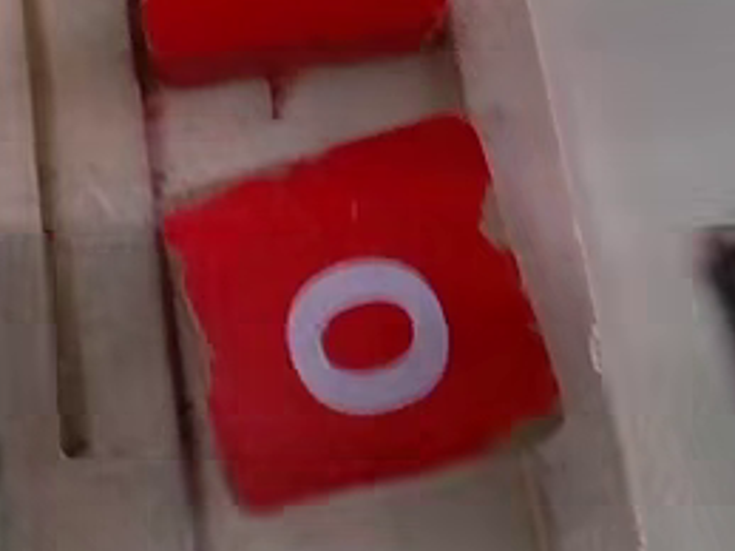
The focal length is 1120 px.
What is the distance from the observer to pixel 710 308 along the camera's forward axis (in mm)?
117

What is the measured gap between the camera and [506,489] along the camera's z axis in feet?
0.357

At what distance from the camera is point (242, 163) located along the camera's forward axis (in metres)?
0.112

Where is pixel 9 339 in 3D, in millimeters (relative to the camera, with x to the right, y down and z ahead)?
(-35, 6, 108)

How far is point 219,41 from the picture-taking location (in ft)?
0.358

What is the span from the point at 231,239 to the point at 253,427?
1.7 centimetres

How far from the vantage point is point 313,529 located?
0.350 feet

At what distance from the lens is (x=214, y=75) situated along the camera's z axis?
0.367 feet

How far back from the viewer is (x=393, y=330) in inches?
4.05

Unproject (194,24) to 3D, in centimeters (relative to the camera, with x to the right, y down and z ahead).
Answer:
(-1.7, -2.5, 10.9)

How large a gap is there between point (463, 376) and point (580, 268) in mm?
18

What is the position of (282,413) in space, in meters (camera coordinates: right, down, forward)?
(-0.008, 0.012, 0.102)

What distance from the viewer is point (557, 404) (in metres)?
0.107

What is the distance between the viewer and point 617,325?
0.380 feet

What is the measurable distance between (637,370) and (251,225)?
0.041 meters

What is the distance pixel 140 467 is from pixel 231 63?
40 mm
